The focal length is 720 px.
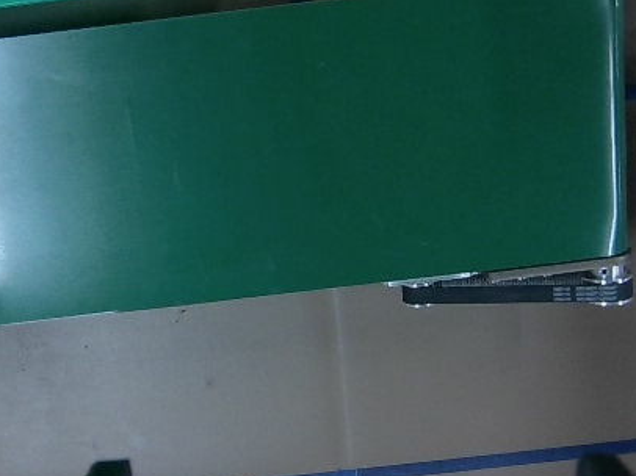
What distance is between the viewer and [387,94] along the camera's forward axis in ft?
1.204

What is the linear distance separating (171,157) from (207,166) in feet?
0.062

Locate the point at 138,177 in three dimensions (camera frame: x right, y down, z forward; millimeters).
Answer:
(-93, -31, 372)

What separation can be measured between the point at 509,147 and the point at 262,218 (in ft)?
0.440

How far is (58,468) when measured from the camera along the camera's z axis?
494 mm

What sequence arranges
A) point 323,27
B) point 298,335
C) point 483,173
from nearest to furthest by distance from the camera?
point 323,27 < point 483,173 < point 298,335

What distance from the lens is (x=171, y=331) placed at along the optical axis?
472mm

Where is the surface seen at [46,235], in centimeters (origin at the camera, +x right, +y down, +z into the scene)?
(-14.3, -0.1, 37.8)

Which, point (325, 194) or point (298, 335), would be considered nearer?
point (325, 194)

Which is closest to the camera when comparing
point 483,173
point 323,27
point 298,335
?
point 323,27

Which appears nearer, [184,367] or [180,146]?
[180,146]

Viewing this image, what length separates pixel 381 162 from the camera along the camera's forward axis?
376mm

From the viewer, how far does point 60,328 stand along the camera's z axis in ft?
1.536

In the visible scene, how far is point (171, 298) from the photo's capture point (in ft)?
1.277

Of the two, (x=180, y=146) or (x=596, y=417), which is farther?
(x=596, y=417)

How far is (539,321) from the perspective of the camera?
48.2cm

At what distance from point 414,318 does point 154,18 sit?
249 millimetres

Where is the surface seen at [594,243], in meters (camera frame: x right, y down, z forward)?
(0.148, 0.003, 0.392)

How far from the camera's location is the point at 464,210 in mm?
384

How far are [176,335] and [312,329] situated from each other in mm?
89

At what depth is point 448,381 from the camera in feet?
1.605

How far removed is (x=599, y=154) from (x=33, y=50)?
29.4 centimetres

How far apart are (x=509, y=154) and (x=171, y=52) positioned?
0.181 m
